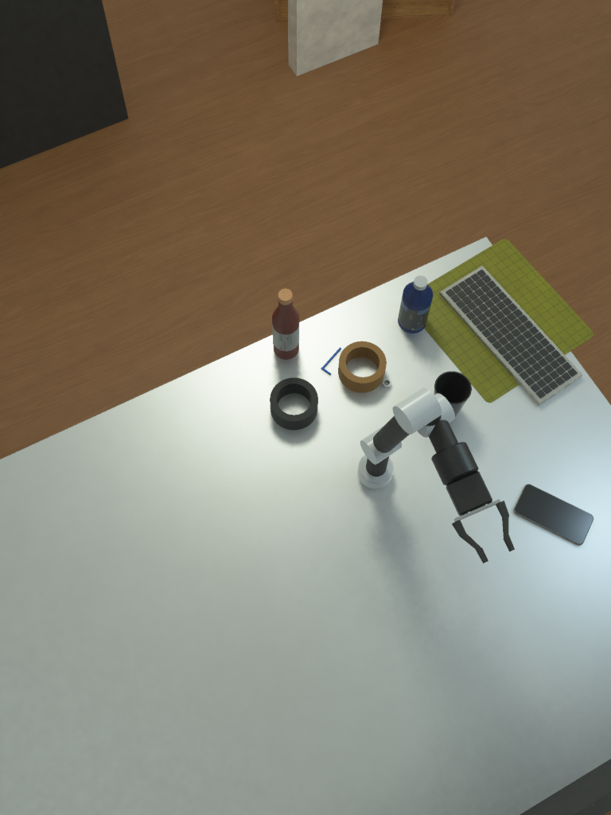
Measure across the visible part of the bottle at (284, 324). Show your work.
Real size ≈ 5.7 cm
Endpoints: (272, 324), (298, 324)
Size in pixels = 298 - 272 = 26 px
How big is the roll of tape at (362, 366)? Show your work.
Real size ≈ 11.6 cm
Endpoints: (362, 341), (362, 392)
Size in pixels = 392 - 341 = 51 px
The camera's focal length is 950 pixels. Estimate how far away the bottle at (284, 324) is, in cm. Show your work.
Depth = focal length · real size / size in pixels = 950 · 5.7 / 26 = 208.3 cm
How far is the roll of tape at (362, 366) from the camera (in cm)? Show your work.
Depth = focal length · real size / size in pixels = 950 · 11.6 / 51 = 216.1 cm
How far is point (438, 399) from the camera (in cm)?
174.1
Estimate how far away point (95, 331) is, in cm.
320.4
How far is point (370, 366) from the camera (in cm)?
218.2
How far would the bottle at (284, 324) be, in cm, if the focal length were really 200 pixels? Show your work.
Depth = focal length · real size / size in pixels = 200 · 5.7 / 26 = 43.8 cm
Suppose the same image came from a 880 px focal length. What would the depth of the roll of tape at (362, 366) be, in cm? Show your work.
Depth = focal length · real size / size in pixels = 880 · 11.6 / 51 = 200.2 cm
